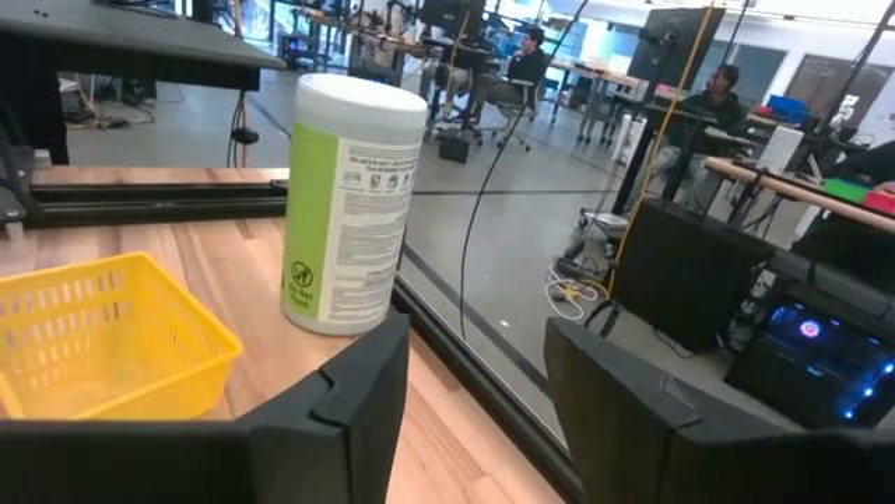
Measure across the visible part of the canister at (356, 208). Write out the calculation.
Actual size ≈ 10.0 cm
Opposite edges: (287, 197), (407, 216)
Apparent size = √((407 − 287)² + (216 − 197)²) = 121 px
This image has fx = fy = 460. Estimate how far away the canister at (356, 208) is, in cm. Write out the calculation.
Distance = focal length × actual size ÷ apparent size = 460 × 10.0 ÷ 121 = 38.0 cm
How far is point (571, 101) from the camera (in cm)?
485.1
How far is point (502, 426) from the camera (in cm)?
36.2
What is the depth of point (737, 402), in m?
1.876
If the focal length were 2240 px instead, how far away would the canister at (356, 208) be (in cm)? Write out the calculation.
Distance = focal length × actual size ÷ apparent size = 2240 × 10.0 ÷ 121 = 185.1 cm
